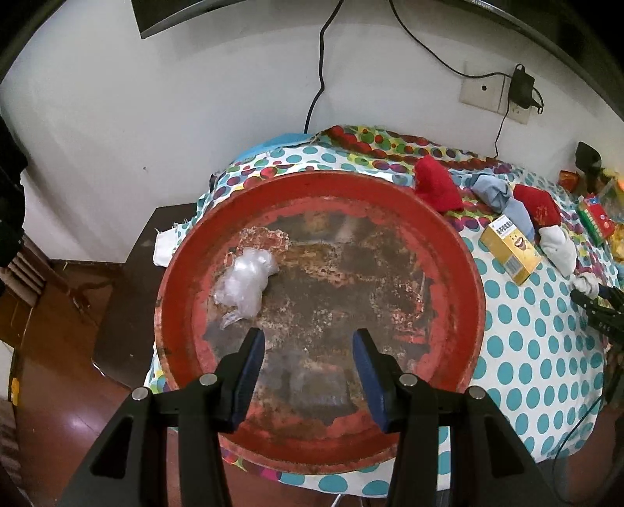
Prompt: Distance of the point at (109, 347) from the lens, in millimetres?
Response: 374 mm

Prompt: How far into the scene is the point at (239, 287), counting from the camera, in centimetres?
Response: 21 cm

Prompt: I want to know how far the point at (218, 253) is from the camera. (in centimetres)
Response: 28 cm

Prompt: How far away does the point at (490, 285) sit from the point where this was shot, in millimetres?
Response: 222 mm

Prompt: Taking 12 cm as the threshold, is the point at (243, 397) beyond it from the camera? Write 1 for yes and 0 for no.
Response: 0

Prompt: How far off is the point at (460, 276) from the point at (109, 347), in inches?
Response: 25 in

